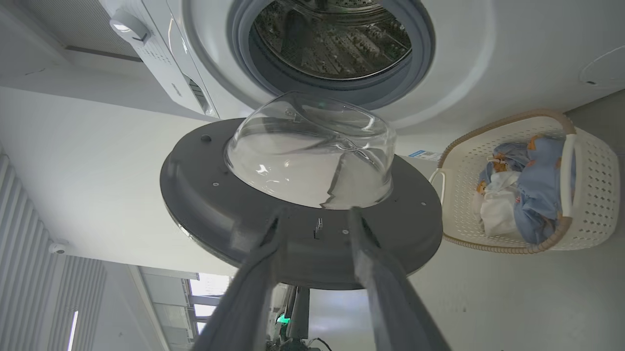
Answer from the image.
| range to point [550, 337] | 39.6 centimetres. |
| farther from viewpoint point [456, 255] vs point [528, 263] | Point [456, 255]. |
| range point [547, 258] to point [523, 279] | 6.8 centimetres. |
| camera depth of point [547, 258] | 43.0 centimetres. |
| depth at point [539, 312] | 42.5 centimetres. |
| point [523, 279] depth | 46.8 centimetres. |
